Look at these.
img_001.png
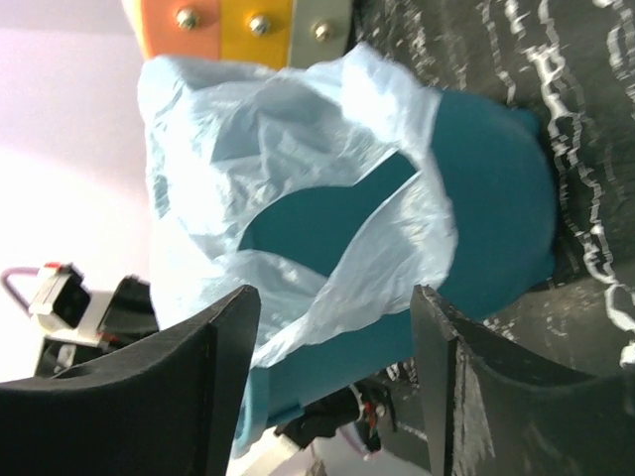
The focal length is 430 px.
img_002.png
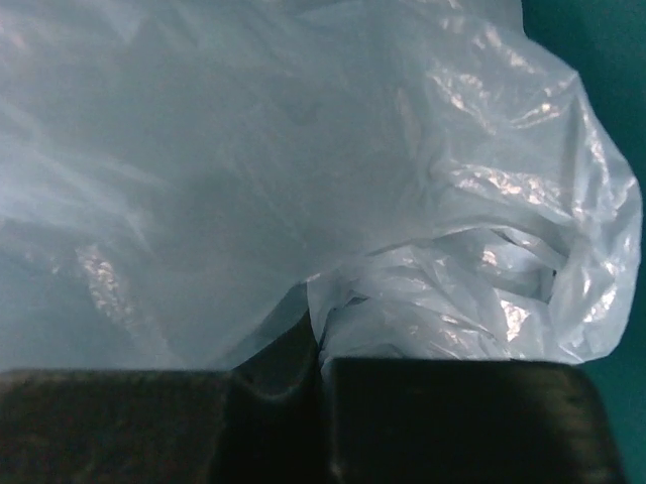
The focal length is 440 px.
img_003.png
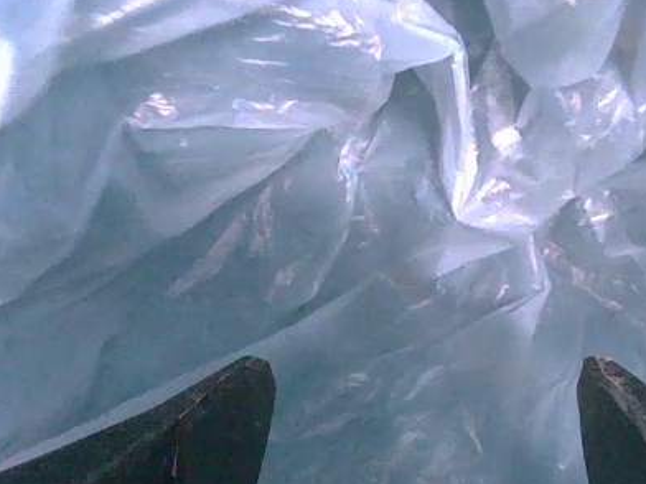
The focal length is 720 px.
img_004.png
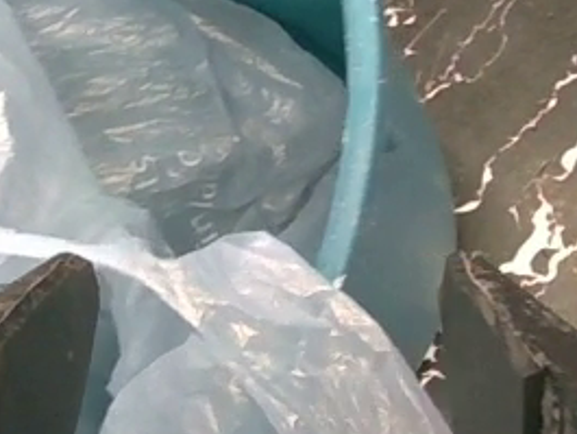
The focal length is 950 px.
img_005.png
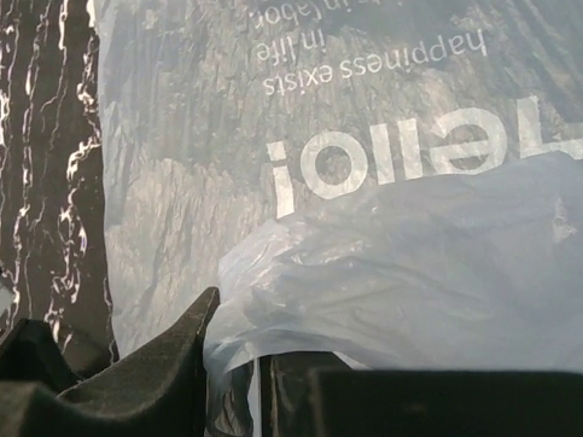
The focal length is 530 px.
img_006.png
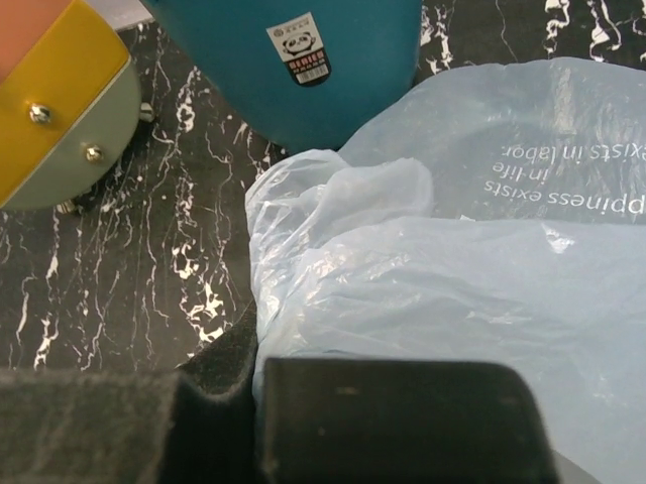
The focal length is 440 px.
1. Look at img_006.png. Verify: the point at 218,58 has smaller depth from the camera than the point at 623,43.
Yes.
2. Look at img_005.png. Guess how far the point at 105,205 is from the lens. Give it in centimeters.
45.9 centimetres.
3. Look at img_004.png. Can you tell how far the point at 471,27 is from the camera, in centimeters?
44.9 centimetres.
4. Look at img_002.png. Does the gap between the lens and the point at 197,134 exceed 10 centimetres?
Yes.
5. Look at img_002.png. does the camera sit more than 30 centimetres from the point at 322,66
No.
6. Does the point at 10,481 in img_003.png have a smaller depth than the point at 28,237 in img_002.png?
Yes.
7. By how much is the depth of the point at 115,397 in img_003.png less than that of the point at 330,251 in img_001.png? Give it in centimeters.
2.5 centimetres.
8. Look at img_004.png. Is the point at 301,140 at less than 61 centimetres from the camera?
Yes.
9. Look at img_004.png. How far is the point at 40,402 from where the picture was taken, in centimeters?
12.0 centimetres.
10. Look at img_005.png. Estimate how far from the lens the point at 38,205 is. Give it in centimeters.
54.7 centimetres.
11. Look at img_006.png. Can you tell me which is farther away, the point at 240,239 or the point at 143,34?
The point at 143,34.
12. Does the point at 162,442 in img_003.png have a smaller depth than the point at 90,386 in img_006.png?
No.
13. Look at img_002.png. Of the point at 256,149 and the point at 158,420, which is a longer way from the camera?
The point at 256,149.
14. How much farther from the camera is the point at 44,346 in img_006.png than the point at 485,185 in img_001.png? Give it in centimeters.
22.9 centimetres.
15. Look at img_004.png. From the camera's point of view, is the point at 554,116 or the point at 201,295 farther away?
The point at 554,116.
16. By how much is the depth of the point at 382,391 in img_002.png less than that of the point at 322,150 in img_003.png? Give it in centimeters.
14.3 centimetres.
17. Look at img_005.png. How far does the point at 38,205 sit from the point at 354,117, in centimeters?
38.7 centimetres.
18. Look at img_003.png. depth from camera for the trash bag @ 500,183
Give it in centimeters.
17.3 centimetres.
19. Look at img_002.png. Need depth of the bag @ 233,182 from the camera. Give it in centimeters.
19.5 centimetres.
